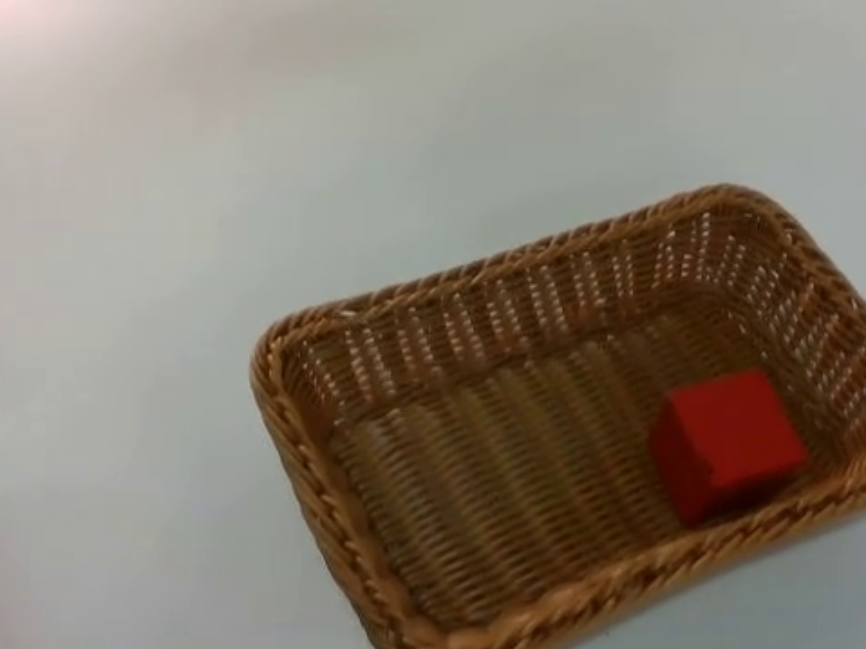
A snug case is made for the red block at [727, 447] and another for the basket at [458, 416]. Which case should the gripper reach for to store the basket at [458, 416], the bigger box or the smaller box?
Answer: The bigger box
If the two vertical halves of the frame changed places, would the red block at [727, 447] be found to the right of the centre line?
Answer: No
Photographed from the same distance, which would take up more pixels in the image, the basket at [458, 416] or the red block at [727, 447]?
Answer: The basket
